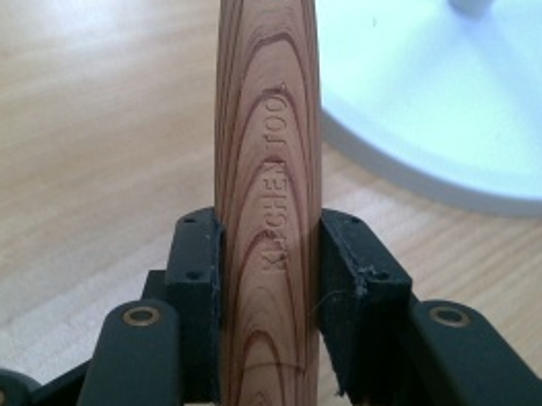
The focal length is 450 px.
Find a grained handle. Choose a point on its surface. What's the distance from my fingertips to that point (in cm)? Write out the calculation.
Where the fingertips would meet: at (262, 249), depth ≈ 11.2 cm
Grained handle: at (271, 200), depth ≈ 9.8 cm
Forward = object depth − fingertip depth = 9.8 − 11.2 = -1.4 cm
Right of the fingertips ≈ 0.1 cm
Down from the fingertips ≈ -1.1 cm
Distance = √(forward² + right² + down²) = √((-1.4)² + 0.1² + (-1.1)²) = 1.8 cm
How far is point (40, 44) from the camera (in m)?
0.179
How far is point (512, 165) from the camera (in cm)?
17.2
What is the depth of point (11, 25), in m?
0.181
